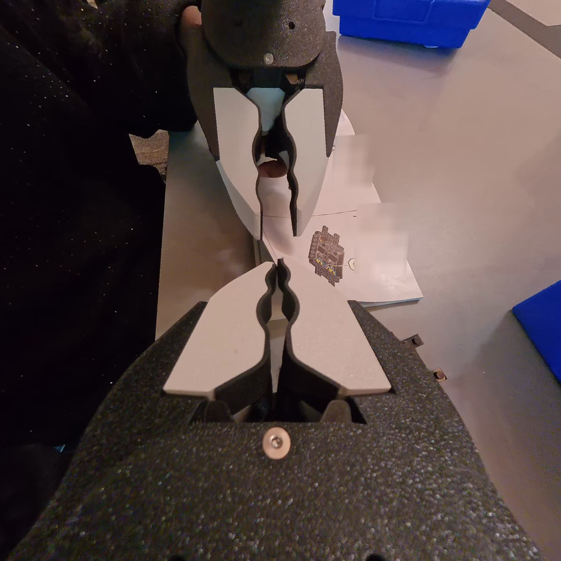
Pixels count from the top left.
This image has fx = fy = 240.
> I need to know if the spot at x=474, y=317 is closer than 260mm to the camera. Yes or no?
Yes
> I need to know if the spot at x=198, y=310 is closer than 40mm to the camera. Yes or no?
No
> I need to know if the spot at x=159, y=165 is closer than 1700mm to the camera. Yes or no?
Yes
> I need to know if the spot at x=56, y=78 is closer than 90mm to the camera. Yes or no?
No
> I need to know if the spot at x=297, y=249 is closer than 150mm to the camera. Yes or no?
No
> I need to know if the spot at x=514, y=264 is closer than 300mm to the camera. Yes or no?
Yes
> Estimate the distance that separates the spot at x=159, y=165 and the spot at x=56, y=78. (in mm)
Roughly 1320mm
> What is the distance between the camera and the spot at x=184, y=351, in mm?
Roughly 75mm
